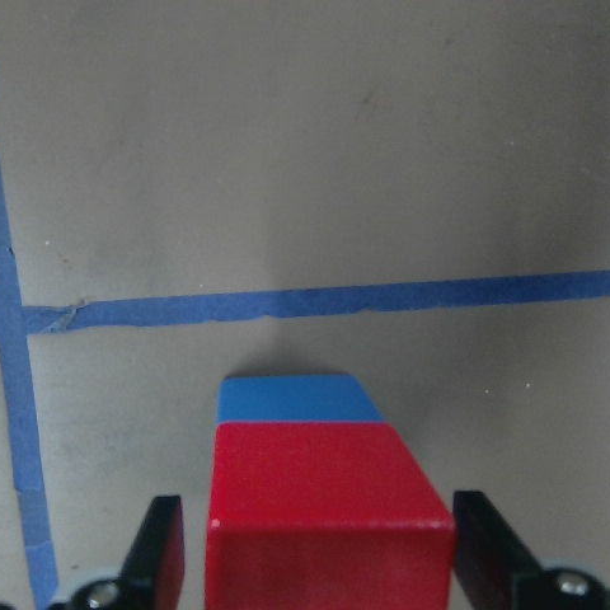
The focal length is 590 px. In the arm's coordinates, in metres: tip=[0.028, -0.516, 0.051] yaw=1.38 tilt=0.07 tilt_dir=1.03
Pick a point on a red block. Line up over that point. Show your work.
Red block: pixel (327, 520)
Going straight down, the gripper lands at: (315, 517)
Gap right in the image ≈ -0.002 m
Gap up in the image ≈ 0.015 m
Image right, in the arm's axes = (cos(yaw), sin(yaw)) = (cos(1.38), sin(1.38)) = (0.190, 0.982)
Image up, in the arm's axes = (-sin(yaw), cos(yaw)) = (-0.982, 0.190)
Move = gap right × image right + gap up × image up = -0.002 × (0.190, 0.982) + 0.015 × (-0.982, 0.190) = (-0.015, 0.001) m
Target = tip + move = (0.028, -0.516) + (-0.015, 0.001) = (0.013, -0.515) m
Distance to move = √((-0.015)² + 0.001²) = 0.015 m
Already lined up (within 0.02 m)? 0.015 < 0.02, so yes
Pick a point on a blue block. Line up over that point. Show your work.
Blue block: pixel (304, 397)
Going straight down, the gripper lands at: (315, 517)
Gap right in the image ≈ 0.002 m
Gap up in the image ≈ 0.024 m
Image right, in the arm's axes = (cos(yaw), sin(yaw)) = (cos(1.38), sin(1.38)) = (0.190, 0.982)
Image up, in the arm's axes = (-sin(yaw), cos(yaw)) = (-0.982, 0.190)
Move = gap right × image right + gap up × image up = 0.002 × (0.190, 0.982) + 0.024 × (-0.982, 0.190) = (-0.023, 0.007) m
Target = tip + move = (0.028, -0.516) + (-0.023, 0.007) = (0.005, -0.509) m
Distance to move = √((-0.023)² + 0.007²) = 0.024 m
Already lined up (within 0.02 m)? 0.024 ≥ 0.02, so no
